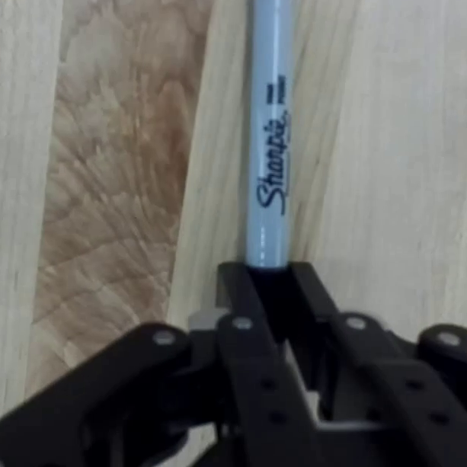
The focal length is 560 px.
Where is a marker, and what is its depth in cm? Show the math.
Pixel: (267, 230)
Opposite edges: (250, 118), (290, 119)
Span in the image = sqrt((290 - 250)^2 + (119 - 118)^2) = 40 px
Actual span: about 1.1 cm
Depth = focal length * actual span / span in the image = 560 * 1.1 / 40 = 15.4 cm
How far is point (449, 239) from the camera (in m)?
0.174
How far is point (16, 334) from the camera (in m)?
0.179
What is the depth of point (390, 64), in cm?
16.6
